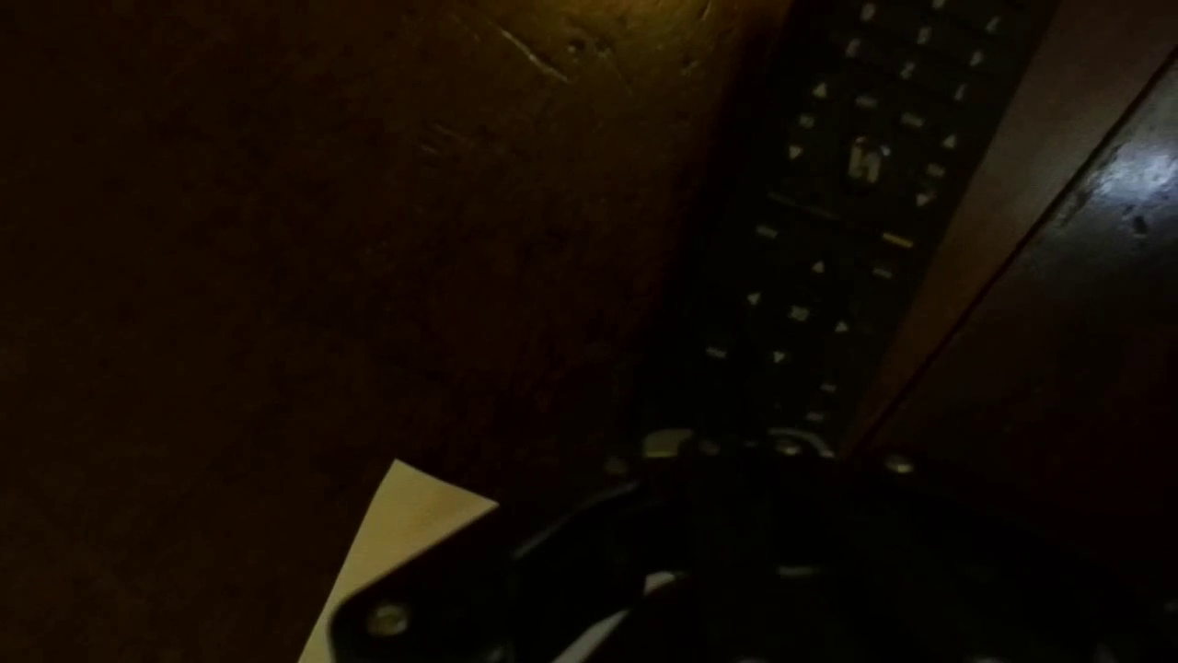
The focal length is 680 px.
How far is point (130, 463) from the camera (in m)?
0.17
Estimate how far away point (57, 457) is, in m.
0.17
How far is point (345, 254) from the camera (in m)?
0.18
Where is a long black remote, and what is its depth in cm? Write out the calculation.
Location: (894, 70)
Opposite edges: (742, 175), (928, 265)
Apparent size = sqrt((928 - 742)**2 + (265 - 175)**2) = 207 px
Physical size ~ 5.5 cm
Depth = focal length * physical size / apparent size = 680 * 5.5 / 207 = 18.1 cm
